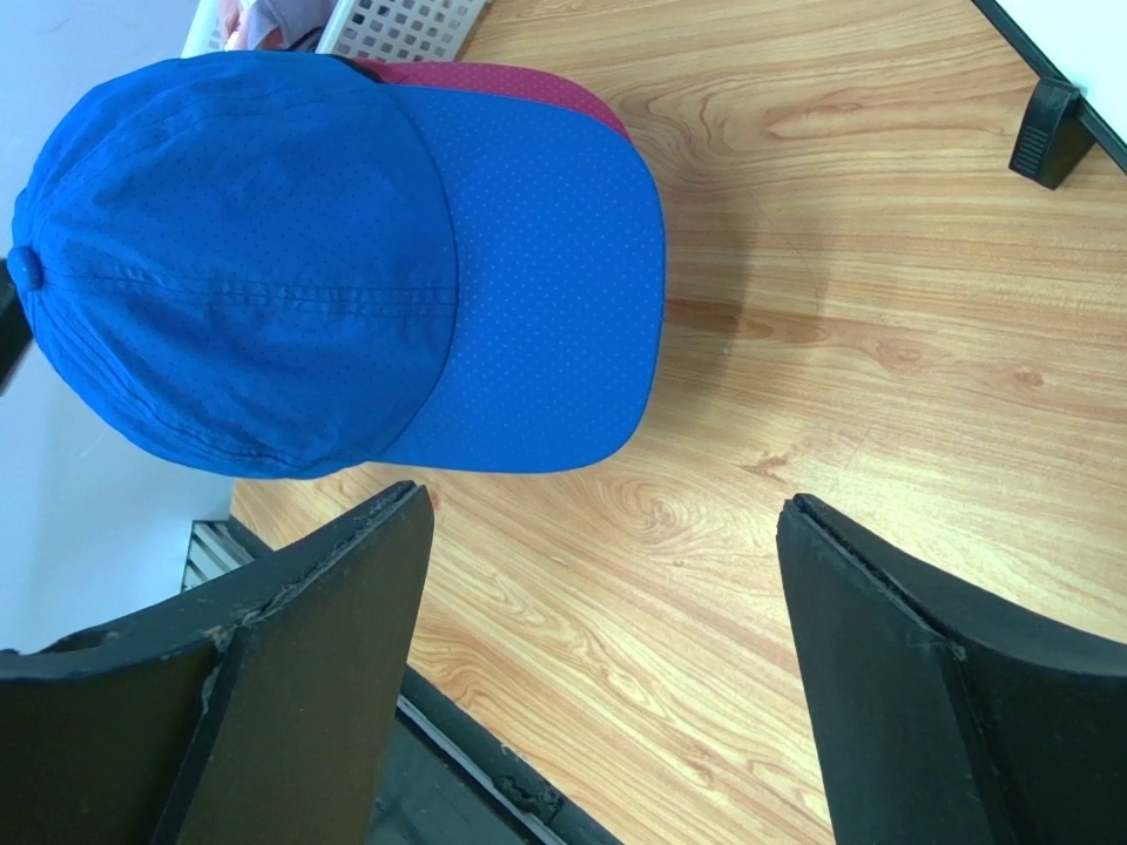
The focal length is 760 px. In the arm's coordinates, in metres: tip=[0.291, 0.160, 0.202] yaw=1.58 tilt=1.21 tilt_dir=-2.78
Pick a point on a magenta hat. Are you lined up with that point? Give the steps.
Magenta hat: pixel (513, 86)
Spot straight below the gripper: (943, 530)
Gap right in the picture ≈ -0.123 m
Gap up in the picture ≈ 0.191 m
Picture right, in the arm's axes = (cos(yaw), sin(yaw)) = (cos(1.58), sin(1.58)) = (-0.009, 1.000)
Picture up, in the arm's axes = (-sin(yaw), cos(yaw)) = (-1.000, -0.009)
Move = gap right × picture right + gap up × picture up = -0.123 × (-0.009, 1.000) + 0.191 × (-1.000, -0.009) = (-0.190, -0.125) m
New position = tip + move = (0.291, 0.160) + (-0.190, -0.125) = (0.101, 0.035) m
Length of the move = √((-0.190)² + (-0.125)²) = 0.227 m
Lined up (within 0.02 m)? 0.227 ≥ 0.02, so no
